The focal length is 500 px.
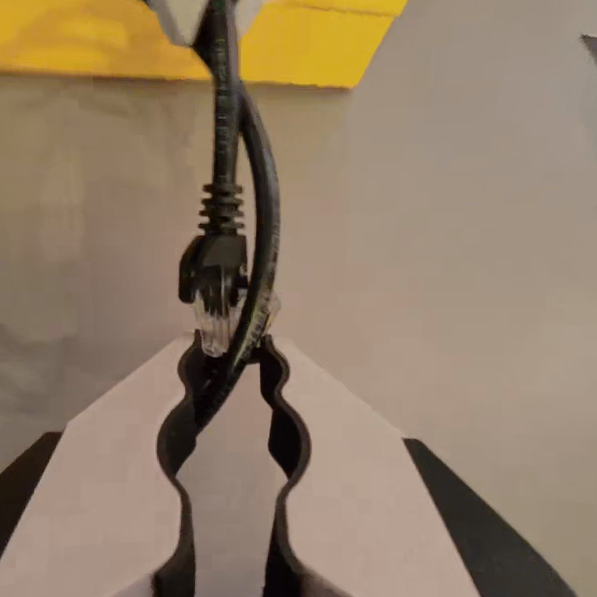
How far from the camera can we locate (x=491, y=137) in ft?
1.31

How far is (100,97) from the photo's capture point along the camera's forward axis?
1.003 ft

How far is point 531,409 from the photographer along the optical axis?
274 mm

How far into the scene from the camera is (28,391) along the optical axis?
0.20 metres

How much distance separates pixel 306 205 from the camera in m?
0.31

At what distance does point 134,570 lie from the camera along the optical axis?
0.202ft

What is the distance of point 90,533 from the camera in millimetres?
66

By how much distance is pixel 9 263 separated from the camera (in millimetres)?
228

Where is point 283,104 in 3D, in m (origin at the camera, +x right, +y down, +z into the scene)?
(-0.013, -0.121, 0.352)

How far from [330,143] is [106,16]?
145 mm

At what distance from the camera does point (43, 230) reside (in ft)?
0.80

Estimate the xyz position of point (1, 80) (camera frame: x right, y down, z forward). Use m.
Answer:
(-0.170, -0.121, 0.290)

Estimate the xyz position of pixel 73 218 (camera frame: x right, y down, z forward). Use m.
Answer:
(-0.116, -0.040, 0.254)
